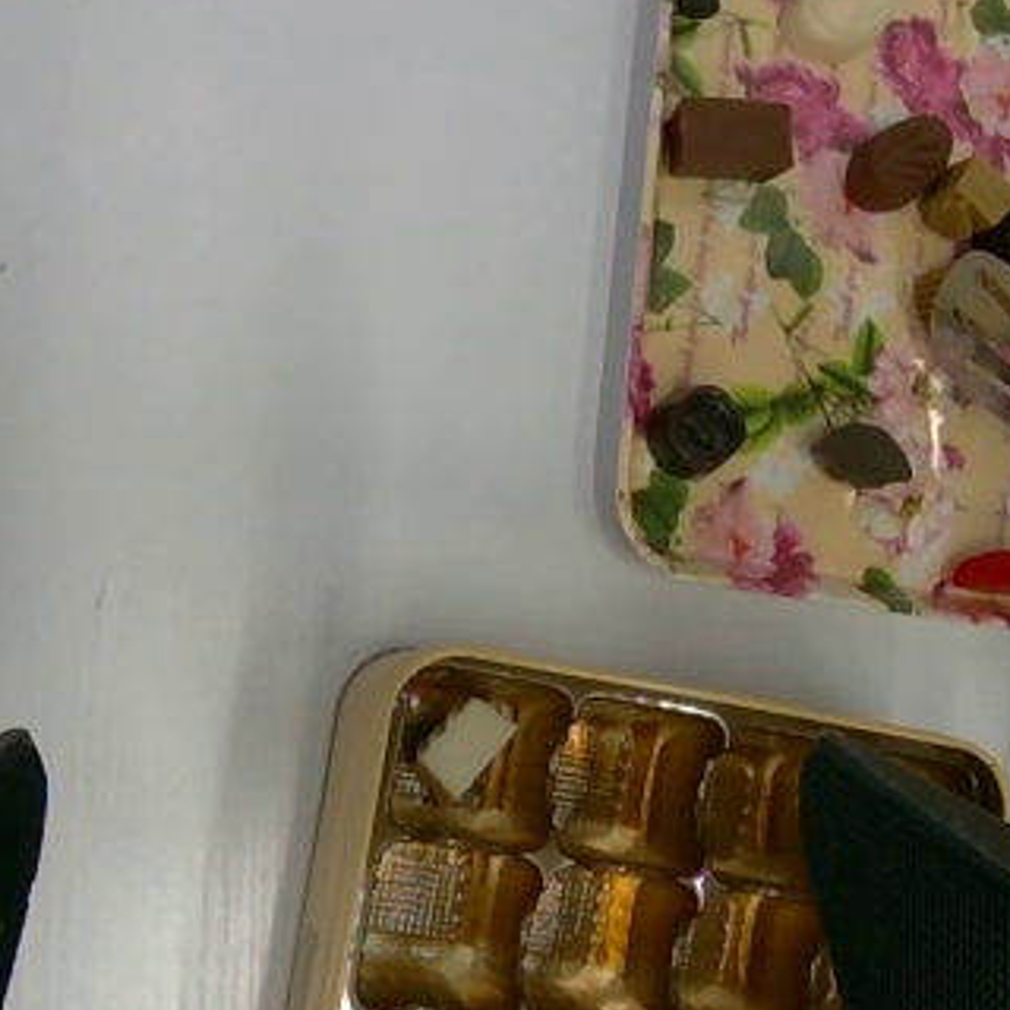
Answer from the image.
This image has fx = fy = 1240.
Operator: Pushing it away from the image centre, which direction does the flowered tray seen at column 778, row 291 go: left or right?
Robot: right
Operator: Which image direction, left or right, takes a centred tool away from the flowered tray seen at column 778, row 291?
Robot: left
